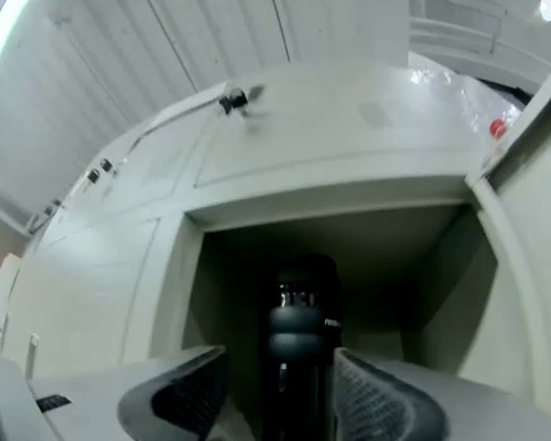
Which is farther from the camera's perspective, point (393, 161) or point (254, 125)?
point (254, 125)

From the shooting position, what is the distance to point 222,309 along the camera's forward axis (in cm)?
18.8

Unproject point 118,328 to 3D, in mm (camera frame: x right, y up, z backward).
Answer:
(-128, -82, -116)

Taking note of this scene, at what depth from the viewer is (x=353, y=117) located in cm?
19.4

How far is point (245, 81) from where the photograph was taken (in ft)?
1.319

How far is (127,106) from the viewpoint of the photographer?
1.398 meters

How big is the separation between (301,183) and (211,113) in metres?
0.266

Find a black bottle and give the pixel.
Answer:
(302, 370)

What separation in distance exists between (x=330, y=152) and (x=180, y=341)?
0.653 ft

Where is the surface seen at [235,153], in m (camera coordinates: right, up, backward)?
(-0.043, 0.073, -0.206)

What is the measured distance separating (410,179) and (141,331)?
0.757 feet

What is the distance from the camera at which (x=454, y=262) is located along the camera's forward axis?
18.9 centimetres

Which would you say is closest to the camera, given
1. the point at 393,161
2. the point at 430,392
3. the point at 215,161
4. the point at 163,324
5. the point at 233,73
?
the point at 430,392

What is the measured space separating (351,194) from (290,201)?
48mm

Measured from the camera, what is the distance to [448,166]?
126mm

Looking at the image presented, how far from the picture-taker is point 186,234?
0.165m

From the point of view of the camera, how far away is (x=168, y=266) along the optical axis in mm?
141

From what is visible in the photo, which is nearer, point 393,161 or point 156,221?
point 393,161
